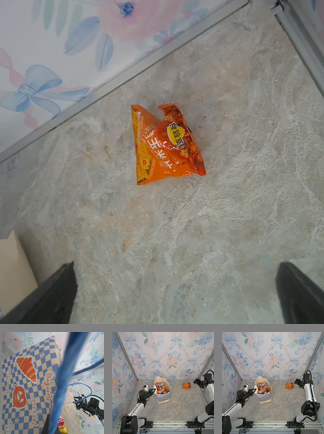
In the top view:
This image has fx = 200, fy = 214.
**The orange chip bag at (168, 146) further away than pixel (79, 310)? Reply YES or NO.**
NO.

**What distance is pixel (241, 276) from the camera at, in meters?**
Close to 0.293 m.

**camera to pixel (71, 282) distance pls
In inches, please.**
It's about 3.6 in away.

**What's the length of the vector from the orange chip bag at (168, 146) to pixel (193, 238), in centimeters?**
Estimated: 14.7 cm.

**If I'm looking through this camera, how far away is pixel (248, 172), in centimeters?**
30.7 cm from the camera.

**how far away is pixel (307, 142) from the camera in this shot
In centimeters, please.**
Close to 28.0 cm.

